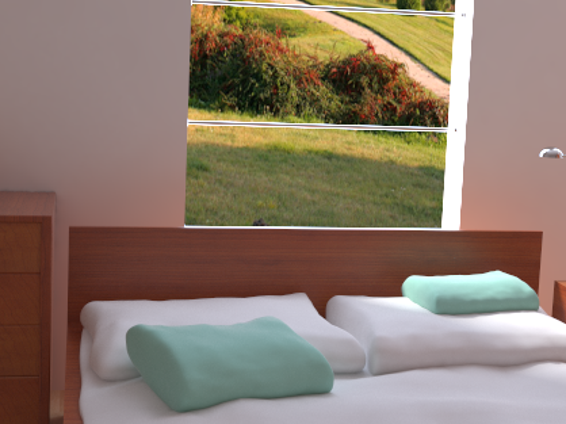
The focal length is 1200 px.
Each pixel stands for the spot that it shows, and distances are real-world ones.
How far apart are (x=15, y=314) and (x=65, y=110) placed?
671 mm

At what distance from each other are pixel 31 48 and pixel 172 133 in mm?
485

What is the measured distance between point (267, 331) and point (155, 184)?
94cm

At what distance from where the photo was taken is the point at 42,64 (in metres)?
3.59

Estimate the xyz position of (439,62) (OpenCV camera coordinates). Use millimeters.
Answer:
(774, -736, 5892)

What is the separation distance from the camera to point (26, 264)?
3279 millimetres

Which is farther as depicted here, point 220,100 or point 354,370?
point 220,100

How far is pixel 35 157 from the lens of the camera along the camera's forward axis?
363 centimetres

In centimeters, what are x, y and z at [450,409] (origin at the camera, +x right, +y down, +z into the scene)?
(38, 45, 272)

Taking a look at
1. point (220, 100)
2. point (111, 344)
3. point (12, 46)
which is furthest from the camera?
point (220, 100)

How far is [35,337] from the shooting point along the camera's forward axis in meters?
3.32

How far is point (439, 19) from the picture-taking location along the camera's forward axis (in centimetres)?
585

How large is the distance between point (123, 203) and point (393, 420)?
1375 millimetres

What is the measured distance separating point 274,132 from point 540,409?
3.25 metres

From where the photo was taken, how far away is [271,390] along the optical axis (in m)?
2.75

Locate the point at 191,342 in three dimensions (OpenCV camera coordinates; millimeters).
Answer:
(-209, 298, 2775)

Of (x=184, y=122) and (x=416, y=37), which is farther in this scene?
(x=416, y=37)

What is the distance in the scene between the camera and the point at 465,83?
12.6 feet

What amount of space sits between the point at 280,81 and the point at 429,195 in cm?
94

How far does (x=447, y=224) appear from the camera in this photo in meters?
4.02

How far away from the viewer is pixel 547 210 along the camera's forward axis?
12.9 ft

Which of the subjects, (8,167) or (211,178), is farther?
(211,178)

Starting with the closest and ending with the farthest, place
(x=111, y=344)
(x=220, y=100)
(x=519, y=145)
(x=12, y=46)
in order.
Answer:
(x=111, y=344) < (x=12, y=46) < (x=519, y=145) < (x=220, y=100)
